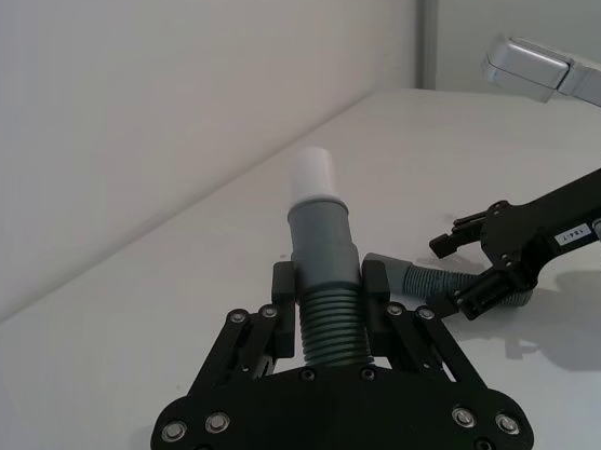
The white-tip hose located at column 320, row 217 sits 7.0 inches from the camera.
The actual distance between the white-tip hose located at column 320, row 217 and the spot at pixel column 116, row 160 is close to 13.4 inches.
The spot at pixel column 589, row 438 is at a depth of 9.8 inches.
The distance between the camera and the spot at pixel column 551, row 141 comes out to 21.2 inches.
